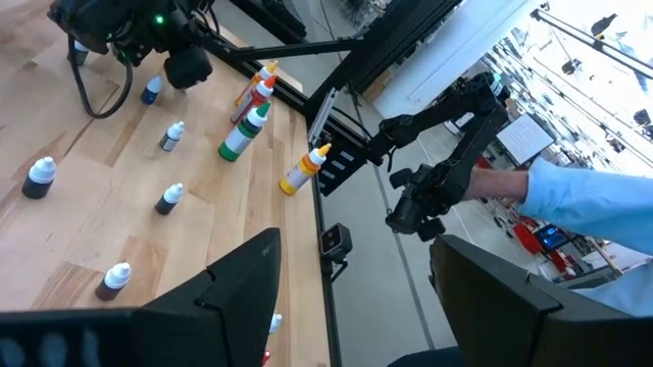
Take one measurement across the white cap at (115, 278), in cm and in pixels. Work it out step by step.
Real span ≈ 2.4 cm
Edges: (108, 286), (129, 265)
Apparent span = √((129 - 108)² + (286 - 265)²) = 30 px
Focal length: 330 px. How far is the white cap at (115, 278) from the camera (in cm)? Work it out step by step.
Depth = focal length · real span / apparent span = 330 · 2.4 / 30 = 26.4 cm
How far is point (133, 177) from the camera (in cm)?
38.2
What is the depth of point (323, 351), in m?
0.40
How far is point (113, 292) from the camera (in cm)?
28.4
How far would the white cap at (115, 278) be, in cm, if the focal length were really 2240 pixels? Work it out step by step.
Depth = focal length · real span / apparent span = 2240 · 2.4 / 30 = 179.2 cm
